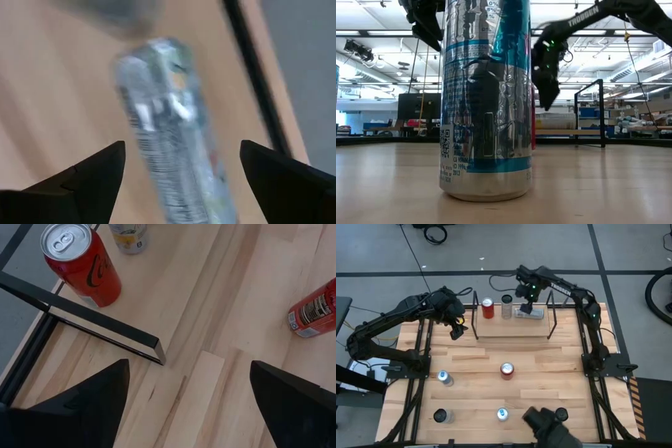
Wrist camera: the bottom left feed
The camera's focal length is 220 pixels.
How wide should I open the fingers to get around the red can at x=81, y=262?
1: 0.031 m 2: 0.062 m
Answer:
2
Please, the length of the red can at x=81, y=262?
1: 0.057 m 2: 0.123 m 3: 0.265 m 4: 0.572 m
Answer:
2
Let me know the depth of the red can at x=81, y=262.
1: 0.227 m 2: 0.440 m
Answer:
1
